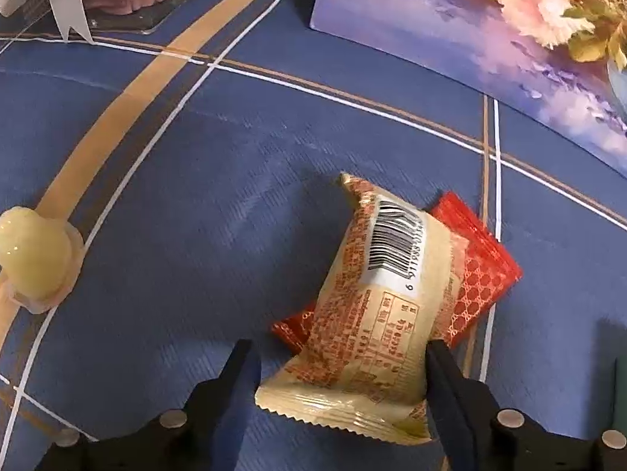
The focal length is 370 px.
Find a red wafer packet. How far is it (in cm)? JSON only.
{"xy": [491, 272], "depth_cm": 17.7}
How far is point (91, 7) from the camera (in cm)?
19.5
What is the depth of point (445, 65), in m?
0.252
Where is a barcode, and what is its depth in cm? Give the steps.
Position in the image: (397, 232)
Edges: (372, 234), (421, 245)
Size in pixels = √((421 − 372)² + (245 − 234)²) = 50 px
Physical size ≈ 1.9 cm
Distance = focal length × physical size / size in pixels = 370 × 1.9 / 50 = 14.1 cm
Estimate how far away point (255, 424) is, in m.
0.134
